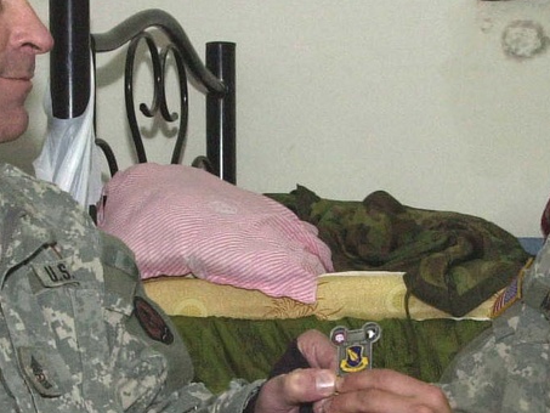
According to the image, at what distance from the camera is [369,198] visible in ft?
10.6

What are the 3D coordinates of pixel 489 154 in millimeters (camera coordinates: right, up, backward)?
(665, 160, -3661)

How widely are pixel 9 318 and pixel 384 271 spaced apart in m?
1.33

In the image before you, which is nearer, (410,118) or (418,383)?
(418,383)

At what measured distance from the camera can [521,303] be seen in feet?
5.75

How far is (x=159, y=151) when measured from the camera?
4044 mm

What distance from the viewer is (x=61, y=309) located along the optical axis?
5.16 ft

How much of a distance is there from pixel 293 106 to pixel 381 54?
1.12ft

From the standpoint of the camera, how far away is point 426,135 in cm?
373

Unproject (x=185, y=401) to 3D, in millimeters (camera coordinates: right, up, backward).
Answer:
(-134, -292, -1772)

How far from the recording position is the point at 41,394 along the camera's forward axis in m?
1.47

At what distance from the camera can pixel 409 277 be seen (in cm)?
252

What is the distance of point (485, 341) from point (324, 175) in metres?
2.12

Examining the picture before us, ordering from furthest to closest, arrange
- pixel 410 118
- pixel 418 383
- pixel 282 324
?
pixel 410 118 → pixel 282 324 → pixel 418 383

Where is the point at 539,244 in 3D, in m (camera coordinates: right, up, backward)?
(0.73, -0.10, -3.23)

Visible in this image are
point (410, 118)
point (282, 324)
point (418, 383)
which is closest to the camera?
point (418, 383)

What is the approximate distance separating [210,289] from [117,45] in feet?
2.61

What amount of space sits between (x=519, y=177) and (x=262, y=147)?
0.86 meters

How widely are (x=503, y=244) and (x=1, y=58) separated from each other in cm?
160

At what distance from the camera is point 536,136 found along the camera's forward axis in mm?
3623

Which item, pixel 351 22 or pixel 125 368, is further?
pixel 351 22

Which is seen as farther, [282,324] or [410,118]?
[410,118]

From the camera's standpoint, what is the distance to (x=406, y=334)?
8.19 feet
